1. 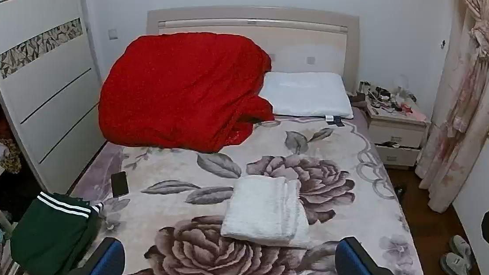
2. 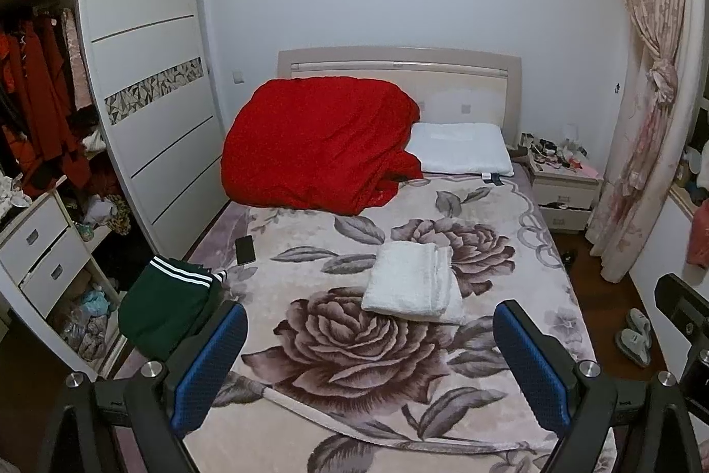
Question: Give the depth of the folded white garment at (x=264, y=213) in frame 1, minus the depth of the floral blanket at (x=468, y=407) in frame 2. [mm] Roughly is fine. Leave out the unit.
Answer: 244

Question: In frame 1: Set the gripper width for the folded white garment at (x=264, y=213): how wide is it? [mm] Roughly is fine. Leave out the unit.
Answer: 247

